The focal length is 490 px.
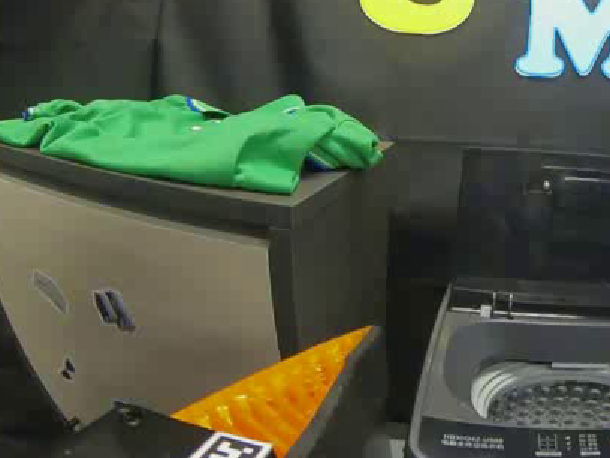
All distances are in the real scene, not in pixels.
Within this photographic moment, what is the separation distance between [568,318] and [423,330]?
0.61 metres

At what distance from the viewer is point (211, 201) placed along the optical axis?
328mm

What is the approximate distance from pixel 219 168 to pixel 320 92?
822 millimetres

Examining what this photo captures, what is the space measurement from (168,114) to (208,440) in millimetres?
461

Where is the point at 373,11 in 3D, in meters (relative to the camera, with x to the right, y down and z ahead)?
(0.125, -0.565, 1.020)

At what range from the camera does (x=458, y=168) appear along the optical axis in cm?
103.7

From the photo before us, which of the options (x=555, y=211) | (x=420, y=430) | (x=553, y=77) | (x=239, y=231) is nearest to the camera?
(x=239, y=231)

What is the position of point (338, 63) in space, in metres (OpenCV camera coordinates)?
(0.060, -0.422, 1.059)

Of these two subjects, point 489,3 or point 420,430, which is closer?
point 420,430

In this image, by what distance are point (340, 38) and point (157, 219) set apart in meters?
0.86

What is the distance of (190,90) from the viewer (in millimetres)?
1106

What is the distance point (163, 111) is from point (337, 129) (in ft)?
0.75

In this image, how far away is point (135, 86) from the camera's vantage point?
107.3 centimetres

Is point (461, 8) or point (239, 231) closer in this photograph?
point (239, 231)

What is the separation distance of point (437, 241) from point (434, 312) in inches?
7.65

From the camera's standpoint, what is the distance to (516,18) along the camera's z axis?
942mm

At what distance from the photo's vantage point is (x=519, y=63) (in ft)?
3.15

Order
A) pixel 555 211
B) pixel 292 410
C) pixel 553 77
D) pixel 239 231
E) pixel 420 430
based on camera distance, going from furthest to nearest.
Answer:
pixel 553 77, pixel 555 211, pixel 420 430, pixel 239 231, pixel 292 410

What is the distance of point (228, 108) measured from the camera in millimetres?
1114

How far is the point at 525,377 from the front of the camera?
0.54 metres

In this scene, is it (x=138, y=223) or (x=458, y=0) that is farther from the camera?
(x=458, y=0)

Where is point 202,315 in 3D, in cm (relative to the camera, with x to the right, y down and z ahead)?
(-8.4, 7.6, 37.1)

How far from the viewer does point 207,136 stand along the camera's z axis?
0.34 meters
